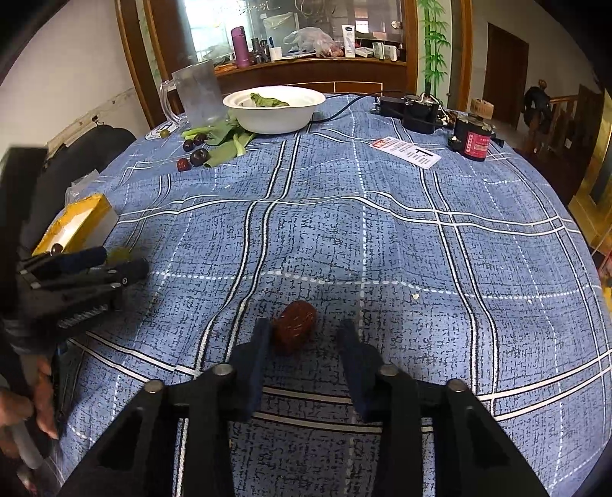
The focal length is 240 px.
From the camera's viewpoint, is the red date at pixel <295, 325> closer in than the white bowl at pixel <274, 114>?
yes
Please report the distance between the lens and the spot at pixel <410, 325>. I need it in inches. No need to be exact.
around 5 inches
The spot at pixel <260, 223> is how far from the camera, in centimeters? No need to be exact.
around 17 centimeters
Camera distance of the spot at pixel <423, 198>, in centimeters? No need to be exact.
around 19 centimeters
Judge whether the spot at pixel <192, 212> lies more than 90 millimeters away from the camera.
yes
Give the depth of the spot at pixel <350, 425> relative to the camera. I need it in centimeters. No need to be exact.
around 9 centimeters
